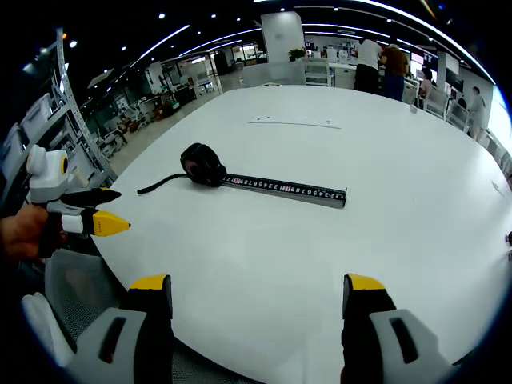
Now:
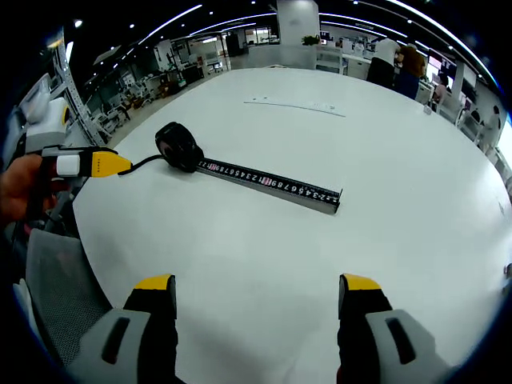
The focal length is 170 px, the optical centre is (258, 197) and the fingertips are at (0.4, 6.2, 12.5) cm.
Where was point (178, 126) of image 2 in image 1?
[204, 146]
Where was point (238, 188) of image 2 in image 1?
[260, 197]
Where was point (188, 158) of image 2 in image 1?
[213, 175]
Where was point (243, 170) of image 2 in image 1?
[265, 181]
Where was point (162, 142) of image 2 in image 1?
[187, 161]
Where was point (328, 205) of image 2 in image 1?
[337, 202]
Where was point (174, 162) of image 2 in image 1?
[198, 179]
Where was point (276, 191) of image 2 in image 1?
[294, 195]
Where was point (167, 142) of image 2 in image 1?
[194, 160]
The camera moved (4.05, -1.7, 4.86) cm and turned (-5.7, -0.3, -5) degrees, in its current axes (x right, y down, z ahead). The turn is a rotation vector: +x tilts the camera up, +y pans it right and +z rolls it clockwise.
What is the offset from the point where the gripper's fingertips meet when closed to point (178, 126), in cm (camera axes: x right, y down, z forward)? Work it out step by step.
In image 1: (204, 146)
Lens distortion: too large to triangulate
Depth by eye: about 24.8 cm
Right of the camera: about -13.7 cm
Down from the camera: about -12.1 cm
Offset = (right, down, depth) - fingertips = (-13.7, -12.1, 24.8) - (0.4, 6.2, 12.5) = (-14.1, -18.3, 12.3) cm
Between the fingers? no
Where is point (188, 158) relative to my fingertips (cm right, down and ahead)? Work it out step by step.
In image 1: (213, 175)
Lens distortion: too large to triangulate
Depth by eye: about 26.7 cm
Right of the camera: about -12.1 cm
Down from the camera: about -6.6 cm
Offset = (right, down, depth) - fingertips = (-12.1, -6.6, 26.7) - (0.4, 6.2, 12.5) = (-12.5, -12.8, 14.2) cm
Between the fingers? no
